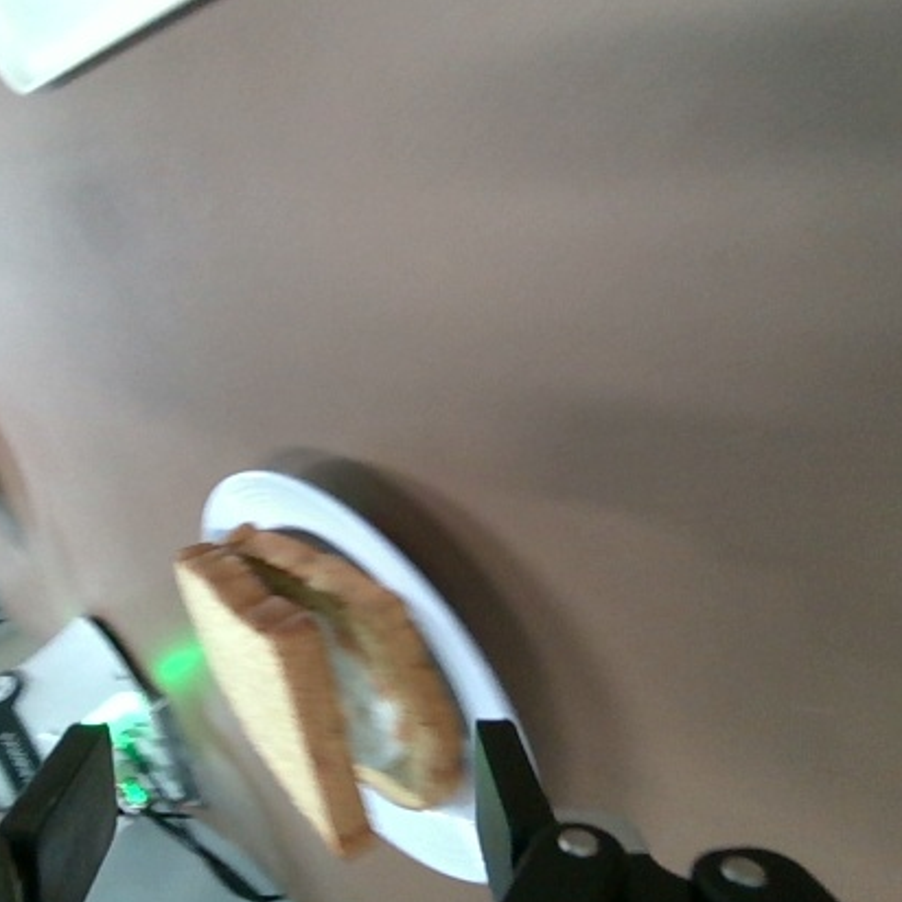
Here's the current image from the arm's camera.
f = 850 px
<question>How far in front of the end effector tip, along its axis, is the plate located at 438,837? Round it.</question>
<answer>The remaining forward travel before the fingers are even with the plate located at 438,837 is 22cm.</answer>
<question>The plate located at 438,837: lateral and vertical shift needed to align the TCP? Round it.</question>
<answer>Aiming the tool tip at the plate located at 438,837 without moving forward requires 6cm to the right and 16cm down.</answer>
